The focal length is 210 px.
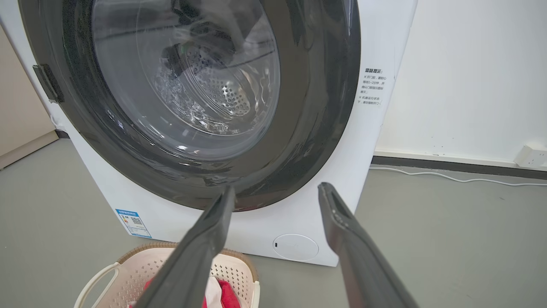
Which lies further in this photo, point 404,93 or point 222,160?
point 404,93

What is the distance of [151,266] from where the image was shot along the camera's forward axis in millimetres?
435

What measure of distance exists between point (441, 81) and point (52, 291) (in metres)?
1.254

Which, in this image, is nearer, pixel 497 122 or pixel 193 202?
pixel 193 202

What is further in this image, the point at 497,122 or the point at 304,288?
the point at 497,122

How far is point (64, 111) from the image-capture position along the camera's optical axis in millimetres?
348

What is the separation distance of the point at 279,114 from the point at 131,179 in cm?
34.0

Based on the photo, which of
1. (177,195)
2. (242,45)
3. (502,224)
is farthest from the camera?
(502,224)

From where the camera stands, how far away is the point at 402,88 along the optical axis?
68.7 cm

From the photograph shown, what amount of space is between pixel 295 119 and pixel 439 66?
652 millimetres

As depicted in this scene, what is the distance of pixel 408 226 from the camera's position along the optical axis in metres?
0.604

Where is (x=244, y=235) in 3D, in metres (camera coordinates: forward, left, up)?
(0.498, 0.067, -0.197)

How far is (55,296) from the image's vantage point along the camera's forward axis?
0.473m

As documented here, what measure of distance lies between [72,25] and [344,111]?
0.396 m

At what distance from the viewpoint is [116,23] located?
0.292 meters

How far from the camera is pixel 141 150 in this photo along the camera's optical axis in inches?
15.18

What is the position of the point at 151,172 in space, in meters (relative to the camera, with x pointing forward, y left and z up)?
(0.395, 0.231, -0.035)

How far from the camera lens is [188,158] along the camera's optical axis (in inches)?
15.11

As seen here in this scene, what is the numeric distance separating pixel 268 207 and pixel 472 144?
83.3 cm

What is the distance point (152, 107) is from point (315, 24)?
0.310 m

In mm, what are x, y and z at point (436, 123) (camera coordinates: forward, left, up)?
(736, -592, 108)

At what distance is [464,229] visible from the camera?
0.579 meters

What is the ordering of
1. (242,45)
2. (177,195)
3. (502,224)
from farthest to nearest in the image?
(502,224) → (177,195) → (242,45)
